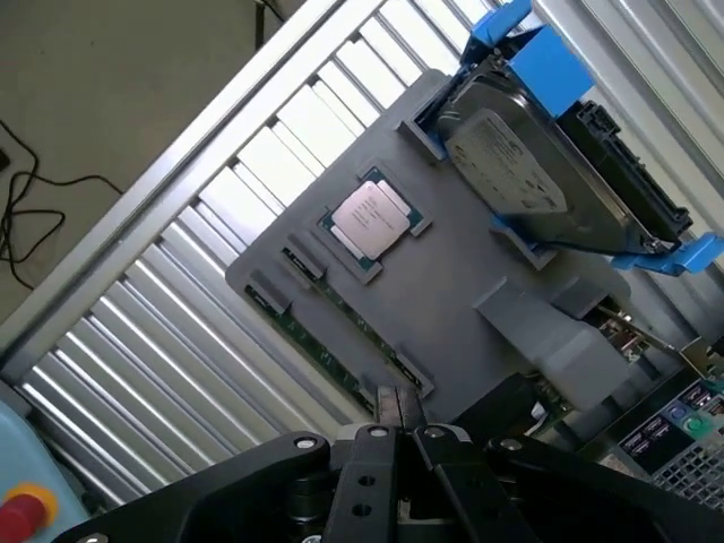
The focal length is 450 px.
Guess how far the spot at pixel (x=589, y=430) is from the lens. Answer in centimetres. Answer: 34.2 centimetres
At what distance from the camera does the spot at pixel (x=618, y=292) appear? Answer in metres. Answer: 0.320 metres
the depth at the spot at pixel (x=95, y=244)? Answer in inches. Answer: 12.6 inches
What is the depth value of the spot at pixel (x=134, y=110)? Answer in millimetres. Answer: 1117 millimetres
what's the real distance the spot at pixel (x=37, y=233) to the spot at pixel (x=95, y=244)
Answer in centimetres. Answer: 110.9 centimetres
